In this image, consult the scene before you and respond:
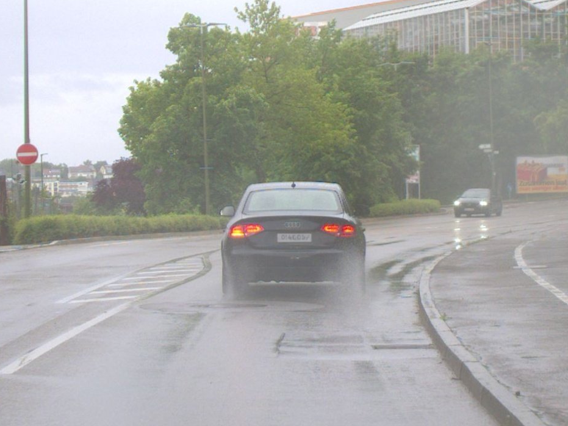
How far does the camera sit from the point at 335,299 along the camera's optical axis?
2440cm

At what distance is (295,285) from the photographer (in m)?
24.6

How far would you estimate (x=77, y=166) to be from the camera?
56475mm

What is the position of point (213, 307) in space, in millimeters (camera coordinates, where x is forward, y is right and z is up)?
(22631, -757, -1015)

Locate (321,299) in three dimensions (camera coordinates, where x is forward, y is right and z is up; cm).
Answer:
(2437, 43, -100)

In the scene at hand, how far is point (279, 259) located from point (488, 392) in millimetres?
10699

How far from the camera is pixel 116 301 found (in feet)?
80.0

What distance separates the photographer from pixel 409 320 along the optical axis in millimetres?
20944

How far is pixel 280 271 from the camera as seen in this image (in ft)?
80.5

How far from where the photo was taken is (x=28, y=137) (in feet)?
184

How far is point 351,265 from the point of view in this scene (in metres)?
24.3

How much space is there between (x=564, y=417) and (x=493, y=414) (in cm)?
119

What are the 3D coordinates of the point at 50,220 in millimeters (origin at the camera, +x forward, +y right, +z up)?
(55354, -6213, -181)

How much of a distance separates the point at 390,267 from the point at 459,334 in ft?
24.1

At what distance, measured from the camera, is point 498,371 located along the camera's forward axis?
14.6 meters
